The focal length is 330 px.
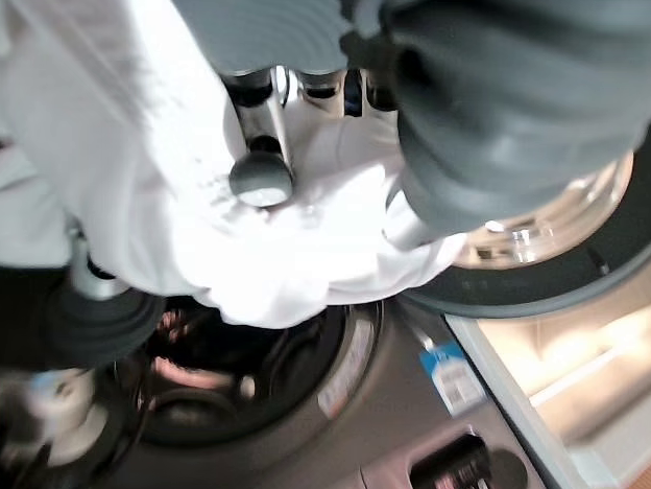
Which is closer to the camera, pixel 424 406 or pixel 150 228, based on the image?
pixel 150 228

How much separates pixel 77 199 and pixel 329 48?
9.9cm

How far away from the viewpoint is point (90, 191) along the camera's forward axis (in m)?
0.116

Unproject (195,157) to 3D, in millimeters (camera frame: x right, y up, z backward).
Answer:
(-46, 31, -119)

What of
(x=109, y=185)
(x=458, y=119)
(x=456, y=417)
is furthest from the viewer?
(x=456, y=417)

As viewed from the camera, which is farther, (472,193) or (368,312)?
(368,312)

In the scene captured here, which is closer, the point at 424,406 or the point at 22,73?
the point at 22,73

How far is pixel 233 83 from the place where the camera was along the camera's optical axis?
113 mm

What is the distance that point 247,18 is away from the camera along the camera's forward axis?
6.9cm

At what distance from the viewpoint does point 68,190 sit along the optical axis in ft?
0.395

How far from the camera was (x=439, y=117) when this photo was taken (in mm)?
68

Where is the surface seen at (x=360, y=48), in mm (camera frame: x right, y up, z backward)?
(8, 42, -73)

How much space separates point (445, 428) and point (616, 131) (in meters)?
0.397

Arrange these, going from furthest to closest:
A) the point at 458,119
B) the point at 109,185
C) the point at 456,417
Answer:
the point at 456,417
the point at 109,185
the point at 458,119

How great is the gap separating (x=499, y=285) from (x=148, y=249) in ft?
1.328

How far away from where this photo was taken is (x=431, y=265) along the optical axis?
0.145 metres

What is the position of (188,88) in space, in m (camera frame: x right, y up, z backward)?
(-0.049, 0.056, -0.123)

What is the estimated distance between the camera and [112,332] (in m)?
0.234

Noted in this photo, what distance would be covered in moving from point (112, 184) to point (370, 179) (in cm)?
8.7

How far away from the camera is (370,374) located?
0.408 meters

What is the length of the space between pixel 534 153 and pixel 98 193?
0.127 meters

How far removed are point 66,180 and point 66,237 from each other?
143mm

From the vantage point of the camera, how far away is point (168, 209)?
0.119 m
